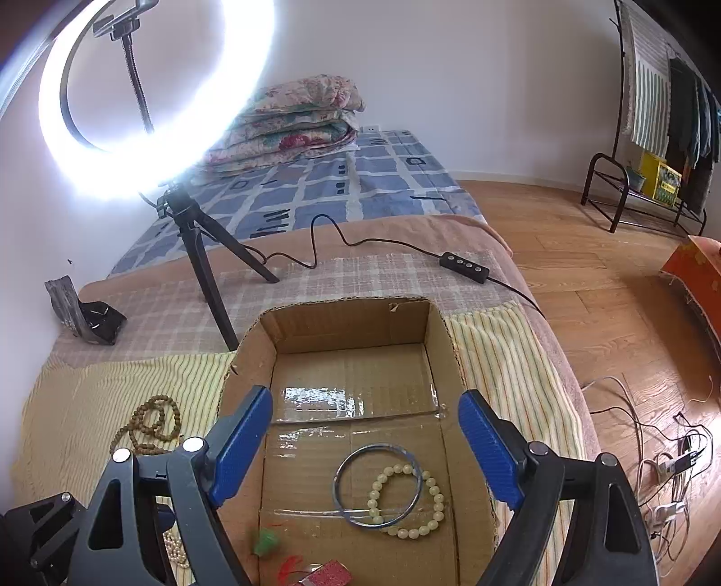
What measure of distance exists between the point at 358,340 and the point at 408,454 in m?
0.119

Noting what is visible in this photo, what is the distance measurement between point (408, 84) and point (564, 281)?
1188 millimetres

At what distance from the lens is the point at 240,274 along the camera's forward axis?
0.406 meters

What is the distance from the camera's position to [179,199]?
0.738 feet

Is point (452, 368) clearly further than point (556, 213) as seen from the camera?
No

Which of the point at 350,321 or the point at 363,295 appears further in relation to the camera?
the point at 363,295

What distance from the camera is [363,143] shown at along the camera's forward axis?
1007 millimetres

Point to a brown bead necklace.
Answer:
(153, 426)

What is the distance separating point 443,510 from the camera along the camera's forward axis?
0.535 ft

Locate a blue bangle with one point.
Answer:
(378,446)

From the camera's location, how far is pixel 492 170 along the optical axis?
1377 millimetres

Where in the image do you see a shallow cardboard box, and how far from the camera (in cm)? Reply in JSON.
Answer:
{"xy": [347, 320], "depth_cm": 25.5}

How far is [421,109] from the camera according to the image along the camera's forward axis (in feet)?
3.762

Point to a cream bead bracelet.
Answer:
[439,500]

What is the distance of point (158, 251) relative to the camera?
0.548m

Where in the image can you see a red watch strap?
(331,574)

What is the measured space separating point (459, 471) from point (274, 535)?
6.01 inches

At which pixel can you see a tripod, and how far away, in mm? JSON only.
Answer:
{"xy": [203, 270], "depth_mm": 264}

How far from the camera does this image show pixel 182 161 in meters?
0.184

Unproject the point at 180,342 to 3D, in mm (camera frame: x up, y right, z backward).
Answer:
(-39, -250, -319)

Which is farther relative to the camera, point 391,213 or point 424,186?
point 424,186

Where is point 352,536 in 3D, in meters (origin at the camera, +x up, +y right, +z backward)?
(-0.167, -0.008, -0.158)

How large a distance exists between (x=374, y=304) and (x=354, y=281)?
125 millimetres
